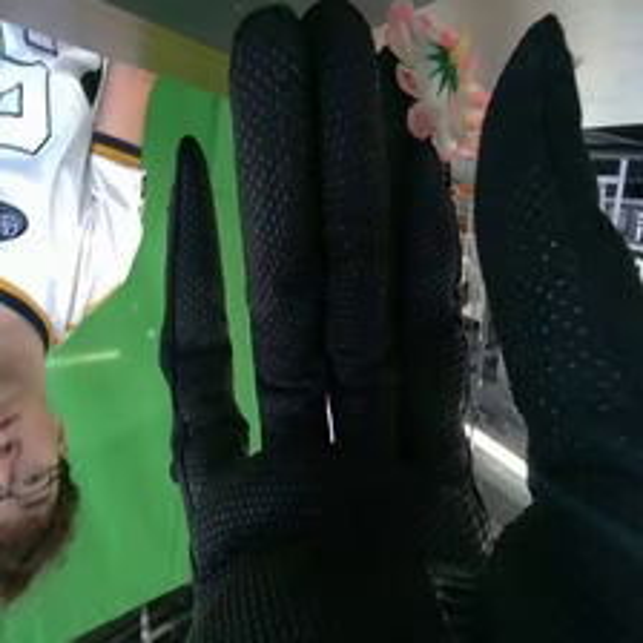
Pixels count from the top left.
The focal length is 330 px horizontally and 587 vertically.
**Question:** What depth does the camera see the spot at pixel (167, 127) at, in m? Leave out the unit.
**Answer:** 1.009

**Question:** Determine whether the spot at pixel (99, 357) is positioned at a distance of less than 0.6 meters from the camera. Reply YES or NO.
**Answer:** NO

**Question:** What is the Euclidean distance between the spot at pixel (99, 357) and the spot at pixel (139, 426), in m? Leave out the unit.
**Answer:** 0.224

